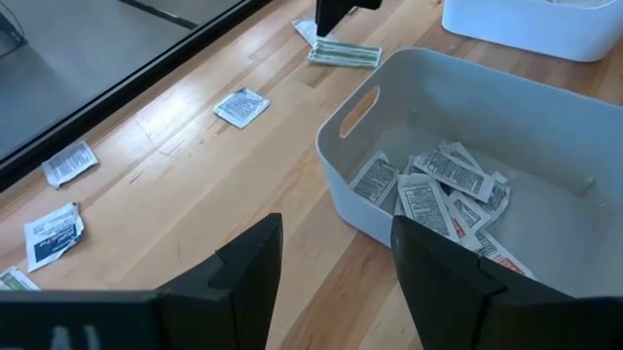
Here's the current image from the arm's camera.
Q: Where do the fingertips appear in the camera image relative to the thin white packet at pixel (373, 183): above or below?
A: below
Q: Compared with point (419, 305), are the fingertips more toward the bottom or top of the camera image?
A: top
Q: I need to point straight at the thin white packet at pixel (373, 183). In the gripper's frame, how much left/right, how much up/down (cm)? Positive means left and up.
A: (-4.1, -4.2)
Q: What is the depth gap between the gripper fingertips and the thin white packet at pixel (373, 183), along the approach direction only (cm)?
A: 16.0
